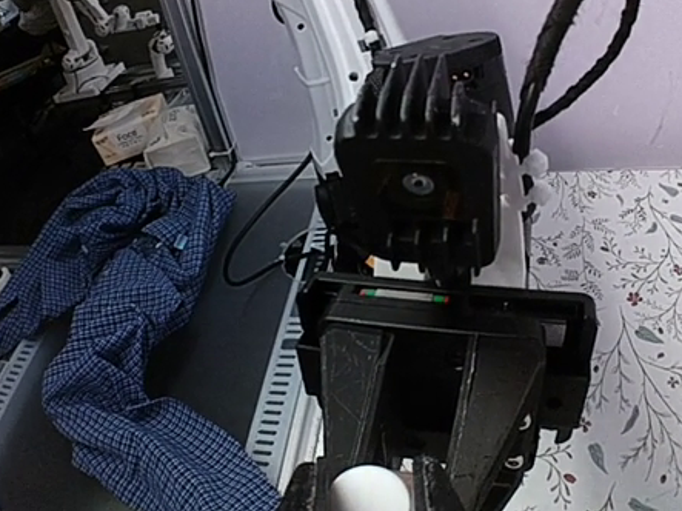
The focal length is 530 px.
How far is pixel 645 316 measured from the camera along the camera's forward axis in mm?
483

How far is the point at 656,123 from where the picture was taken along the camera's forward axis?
658mm

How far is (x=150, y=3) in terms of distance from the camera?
104.4cm

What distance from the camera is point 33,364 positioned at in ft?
1.928

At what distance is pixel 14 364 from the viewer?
0.595 metres

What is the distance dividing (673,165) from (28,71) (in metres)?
3.045

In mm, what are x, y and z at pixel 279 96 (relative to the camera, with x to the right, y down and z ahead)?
(-91, -230, 734)

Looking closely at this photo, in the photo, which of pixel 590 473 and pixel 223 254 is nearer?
pixel 590 473

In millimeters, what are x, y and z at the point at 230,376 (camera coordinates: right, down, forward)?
(-116, 127, 535)

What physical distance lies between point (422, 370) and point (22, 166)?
3.150 m

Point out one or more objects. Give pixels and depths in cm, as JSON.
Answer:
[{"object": "blue checked shirt", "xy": [123, 342], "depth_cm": 48.2}]

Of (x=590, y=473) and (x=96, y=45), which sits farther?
(x=96, y=45)

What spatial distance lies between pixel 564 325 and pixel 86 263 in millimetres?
665

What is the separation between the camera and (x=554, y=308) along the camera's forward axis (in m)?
0.160

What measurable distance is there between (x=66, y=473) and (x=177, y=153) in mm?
502

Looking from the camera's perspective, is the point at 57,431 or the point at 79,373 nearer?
the point at 79,373

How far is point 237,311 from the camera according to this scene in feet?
1.959

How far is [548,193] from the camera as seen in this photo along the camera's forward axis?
2.167ft
